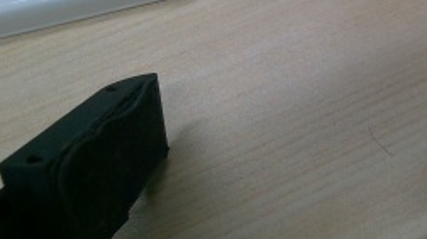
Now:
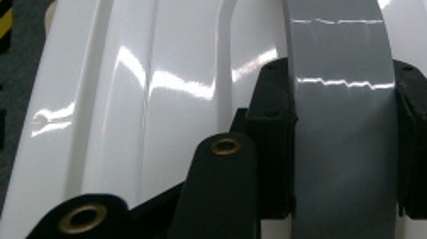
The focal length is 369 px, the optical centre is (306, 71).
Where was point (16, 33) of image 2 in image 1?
out of view
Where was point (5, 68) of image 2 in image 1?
out of view
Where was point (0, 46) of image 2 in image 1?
out of view
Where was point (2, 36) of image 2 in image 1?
out of view
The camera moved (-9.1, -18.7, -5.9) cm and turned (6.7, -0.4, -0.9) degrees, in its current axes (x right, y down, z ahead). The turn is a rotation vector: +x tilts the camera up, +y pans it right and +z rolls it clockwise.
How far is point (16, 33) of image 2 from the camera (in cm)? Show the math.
Same point in image 1: out of view, so can't triangulate
Depth ≈ 113.1 cm
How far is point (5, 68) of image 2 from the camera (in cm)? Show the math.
Same point in image 1: out of view, so can't triangulate
Depth ≈ 106.3 cm
